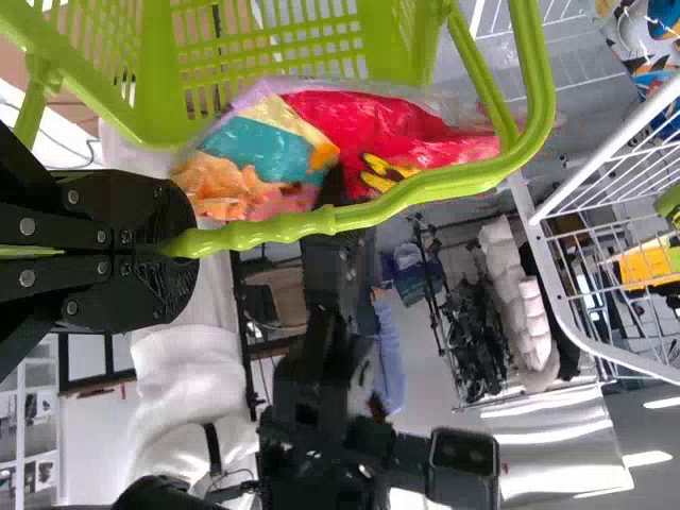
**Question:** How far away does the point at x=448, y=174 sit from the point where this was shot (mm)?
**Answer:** 156mm

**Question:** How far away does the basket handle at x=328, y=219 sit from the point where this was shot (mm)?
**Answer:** 161mm

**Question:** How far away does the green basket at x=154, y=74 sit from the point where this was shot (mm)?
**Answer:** 330mm

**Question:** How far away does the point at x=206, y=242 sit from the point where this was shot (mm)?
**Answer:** 165mm

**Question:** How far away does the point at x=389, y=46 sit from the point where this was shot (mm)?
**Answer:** 336mm

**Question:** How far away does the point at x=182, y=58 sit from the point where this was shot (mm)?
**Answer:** 349mm

